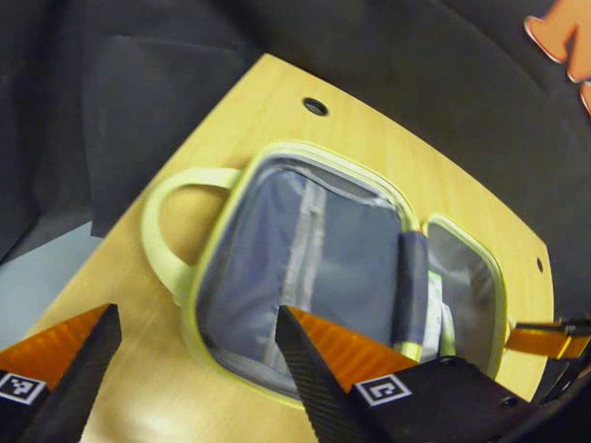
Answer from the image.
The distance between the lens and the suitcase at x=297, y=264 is 27.9 centimeters.
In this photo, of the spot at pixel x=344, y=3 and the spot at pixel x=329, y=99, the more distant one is the spot at pixel x=329, y=99.
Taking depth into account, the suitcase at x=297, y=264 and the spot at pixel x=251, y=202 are 7.8 centimeters apart.
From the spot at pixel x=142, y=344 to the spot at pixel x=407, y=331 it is 23.6 centimeters.
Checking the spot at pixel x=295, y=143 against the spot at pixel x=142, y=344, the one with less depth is the spot at pixel x=142, y=344.
